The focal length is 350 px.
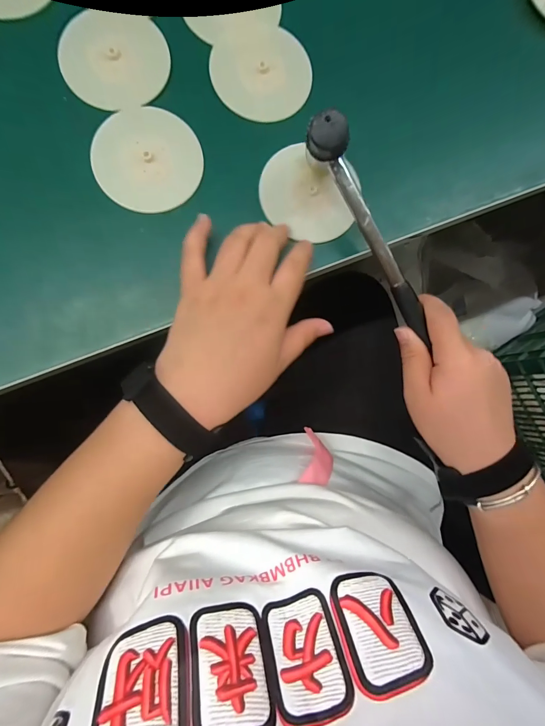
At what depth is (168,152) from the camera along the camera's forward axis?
28.4cm

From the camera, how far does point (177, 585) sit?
20.4cm

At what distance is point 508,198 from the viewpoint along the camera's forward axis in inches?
12.23

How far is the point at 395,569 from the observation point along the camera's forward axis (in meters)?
0.221

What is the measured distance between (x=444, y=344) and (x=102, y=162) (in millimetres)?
307

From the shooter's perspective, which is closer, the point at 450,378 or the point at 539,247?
the point at 450,378

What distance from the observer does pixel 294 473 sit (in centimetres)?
34.9

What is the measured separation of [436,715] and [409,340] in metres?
0.229

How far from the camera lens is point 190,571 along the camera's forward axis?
0.215 metres

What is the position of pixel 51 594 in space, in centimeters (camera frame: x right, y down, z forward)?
(-14.0, 14.7, 21.9)

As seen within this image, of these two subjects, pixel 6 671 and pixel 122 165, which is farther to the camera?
pixel 122 165

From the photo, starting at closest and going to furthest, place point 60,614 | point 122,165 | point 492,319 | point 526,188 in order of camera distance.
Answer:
point 60,614 < point 122,165 < point 526,188 < point 492,319

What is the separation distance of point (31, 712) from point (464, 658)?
227 mm

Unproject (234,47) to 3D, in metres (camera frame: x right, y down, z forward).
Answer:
(-0.032, -0.267, 0.293)

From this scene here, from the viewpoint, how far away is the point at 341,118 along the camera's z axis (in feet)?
0.750

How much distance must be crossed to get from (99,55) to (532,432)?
43.11 inches

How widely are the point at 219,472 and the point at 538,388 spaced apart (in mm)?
835

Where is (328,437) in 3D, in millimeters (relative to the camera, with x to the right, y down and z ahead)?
(72, 94, 441)

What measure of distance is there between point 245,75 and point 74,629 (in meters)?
0.443

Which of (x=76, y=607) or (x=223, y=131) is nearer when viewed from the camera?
(x=76, y=607)

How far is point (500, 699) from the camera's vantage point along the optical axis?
0.523 feet

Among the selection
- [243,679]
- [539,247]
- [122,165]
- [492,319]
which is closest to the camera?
[243,679]

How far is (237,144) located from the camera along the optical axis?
0.296 m
